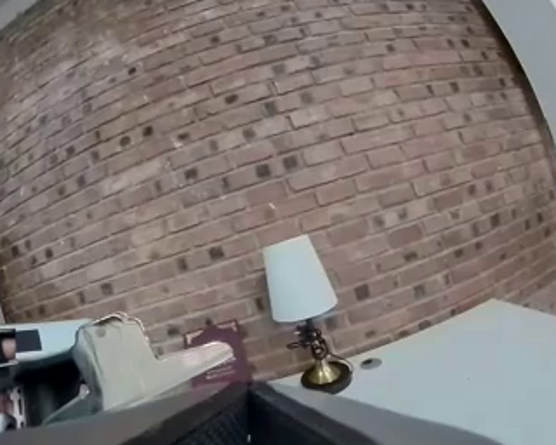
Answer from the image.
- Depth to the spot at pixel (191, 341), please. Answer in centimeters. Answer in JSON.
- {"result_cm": 62.7}
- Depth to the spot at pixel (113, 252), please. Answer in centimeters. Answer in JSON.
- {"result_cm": 68.8}
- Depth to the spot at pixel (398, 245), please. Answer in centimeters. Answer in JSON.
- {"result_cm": 73.5}
